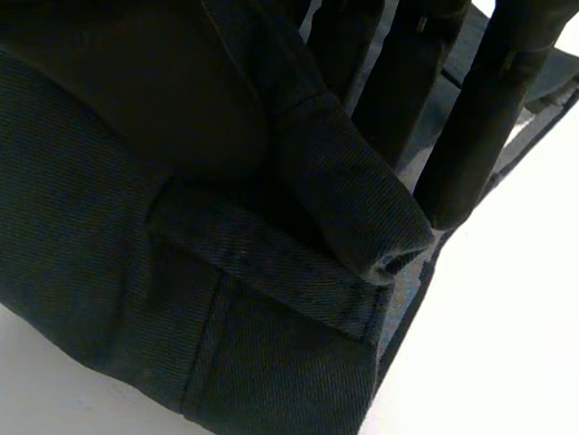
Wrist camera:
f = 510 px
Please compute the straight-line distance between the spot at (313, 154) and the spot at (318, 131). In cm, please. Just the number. 0.4
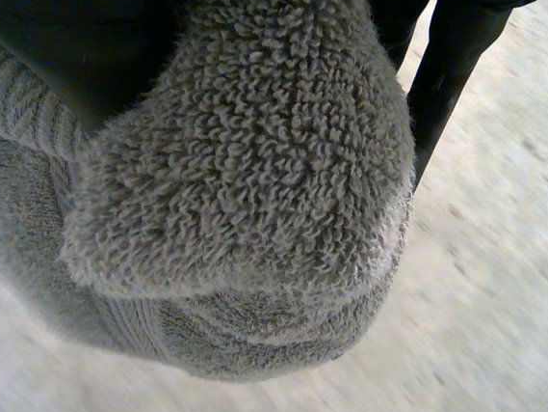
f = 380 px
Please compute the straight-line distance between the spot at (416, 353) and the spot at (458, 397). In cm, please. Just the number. 6.5
